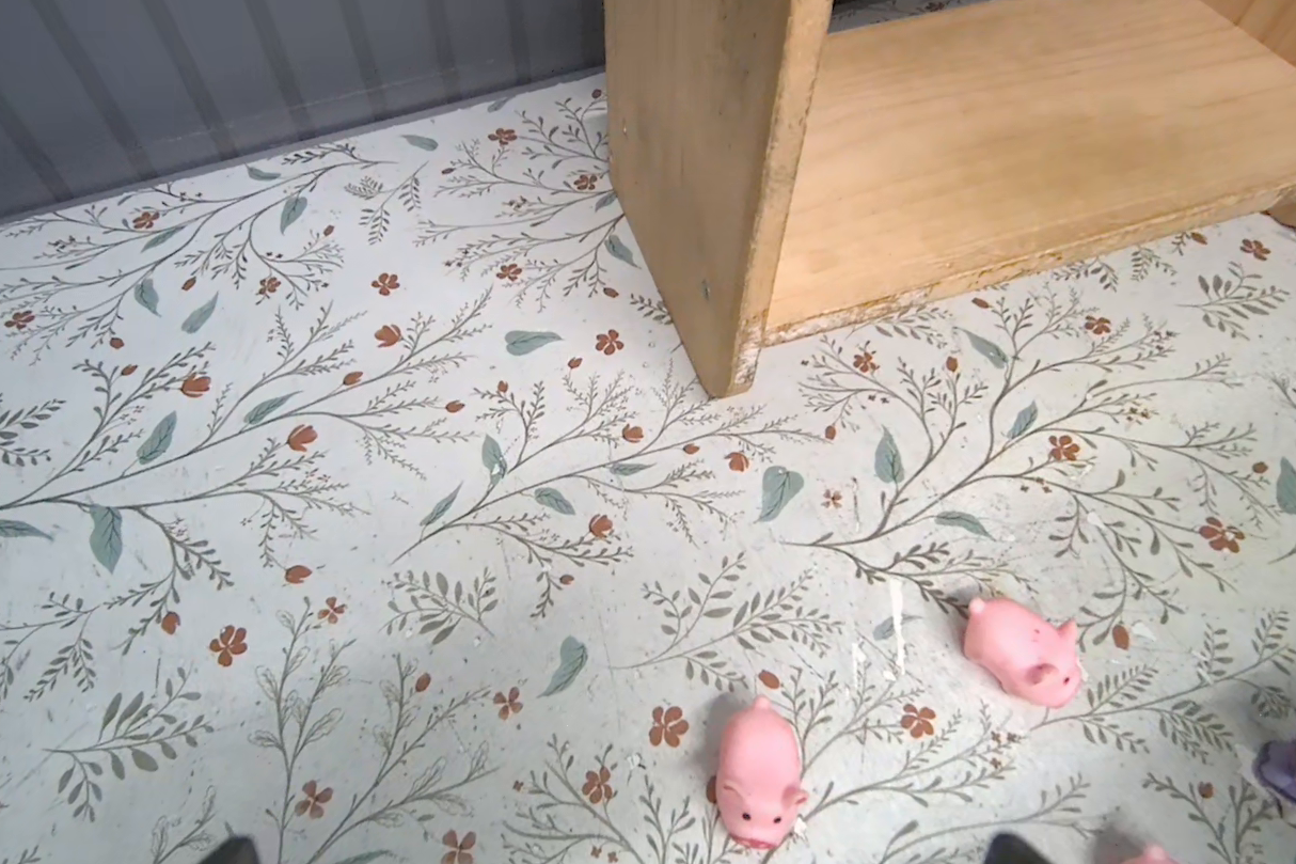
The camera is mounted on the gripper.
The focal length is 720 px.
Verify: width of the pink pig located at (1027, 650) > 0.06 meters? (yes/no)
No.
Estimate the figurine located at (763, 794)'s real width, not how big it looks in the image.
0.033 meters.
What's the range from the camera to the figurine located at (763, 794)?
0.265 meters.
